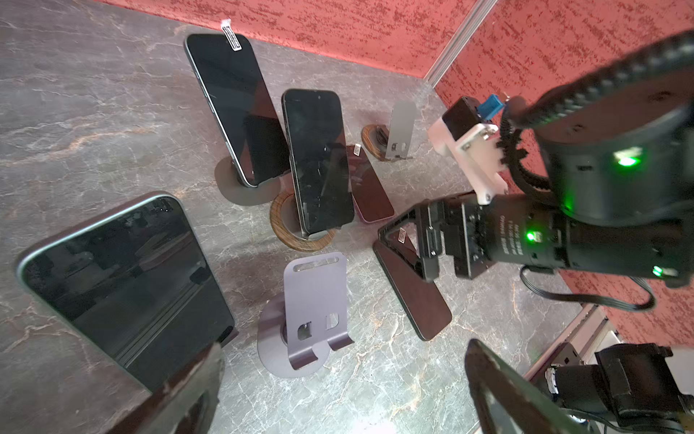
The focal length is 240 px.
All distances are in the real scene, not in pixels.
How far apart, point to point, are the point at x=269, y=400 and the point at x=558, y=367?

They're about 42.9 centimetres apart.

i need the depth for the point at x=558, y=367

The depth is 37.6 centimetres.

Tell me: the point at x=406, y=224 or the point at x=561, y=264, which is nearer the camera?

The point at x=561, y=264, by the look of it.

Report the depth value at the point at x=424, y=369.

It's about 31.4 centimetres away.

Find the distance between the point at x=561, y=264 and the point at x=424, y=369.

About 21.3 centimetres, straight-line.

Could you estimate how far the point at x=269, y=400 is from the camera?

It's roughly 23.2 centimetres from the lens.

